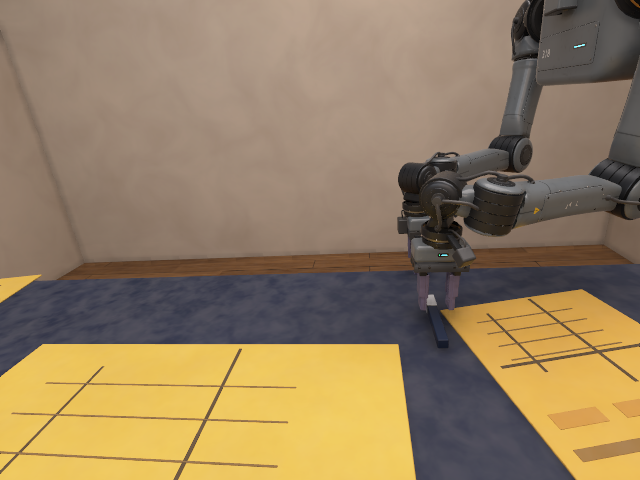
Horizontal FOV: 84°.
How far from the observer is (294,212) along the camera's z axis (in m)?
2.719

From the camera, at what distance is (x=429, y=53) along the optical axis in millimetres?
2225

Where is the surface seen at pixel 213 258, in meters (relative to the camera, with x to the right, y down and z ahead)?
(-0.877, 0.152, 2.948)

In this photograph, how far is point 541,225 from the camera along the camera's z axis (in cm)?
253.5

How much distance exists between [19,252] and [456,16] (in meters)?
3.303

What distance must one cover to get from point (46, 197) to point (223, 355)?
294.7cm

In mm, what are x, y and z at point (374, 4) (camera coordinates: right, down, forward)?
(329, -1424, 2164)

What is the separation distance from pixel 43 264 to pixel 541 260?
3.605m

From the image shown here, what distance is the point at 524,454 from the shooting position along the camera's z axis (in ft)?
1.375

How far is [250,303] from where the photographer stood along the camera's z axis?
2.623 ft

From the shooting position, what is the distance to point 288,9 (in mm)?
2227

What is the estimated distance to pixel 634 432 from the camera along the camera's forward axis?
428 millimetres

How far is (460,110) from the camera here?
2.323 metres

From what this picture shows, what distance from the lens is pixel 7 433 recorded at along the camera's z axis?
0.513 metres

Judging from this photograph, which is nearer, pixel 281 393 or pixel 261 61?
pixel 281 393

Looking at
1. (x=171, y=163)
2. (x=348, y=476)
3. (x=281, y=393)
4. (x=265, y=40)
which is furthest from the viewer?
(x=171, y=163)

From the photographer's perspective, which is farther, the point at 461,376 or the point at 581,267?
the point at 581,267

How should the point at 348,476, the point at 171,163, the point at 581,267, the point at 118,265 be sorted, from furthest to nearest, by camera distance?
the point at 118,265 > the point at 171,163 > the point at 581,267 > the point at 348,476

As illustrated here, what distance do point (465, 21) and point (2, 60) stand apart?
309.2 centimetres

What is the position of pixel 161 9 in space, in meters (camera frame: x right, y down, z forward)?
(-1.024, -1.489, 2.311)

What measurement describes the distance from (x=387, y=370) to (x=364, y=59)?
219.5 centimetres

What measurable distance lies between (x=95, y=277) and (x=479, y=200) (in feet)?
9.970

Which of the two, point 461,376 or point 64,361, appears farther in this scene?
point 64,361
